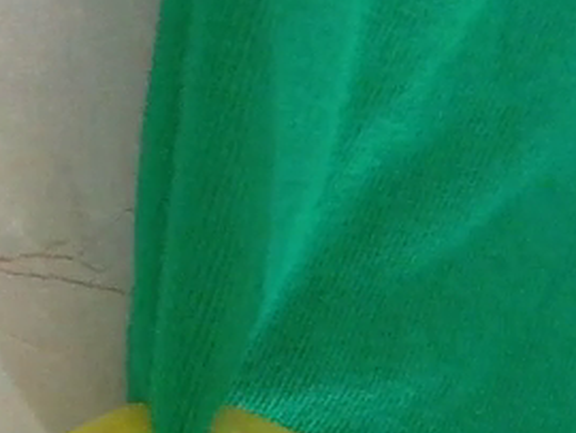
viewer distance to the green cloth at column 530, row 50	10 centimetres
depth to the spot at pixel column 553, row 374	11 centimetres
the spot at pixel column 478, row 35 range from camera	9 centimetres
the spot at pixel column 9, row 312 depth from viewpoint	9 centimetres
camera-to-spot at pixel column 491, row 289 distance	10 centimetres
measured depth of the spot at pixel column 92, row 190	9 centimetres
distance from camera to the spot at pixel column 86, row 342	9 centimetres
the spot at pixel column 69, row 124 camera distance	8 centimetres
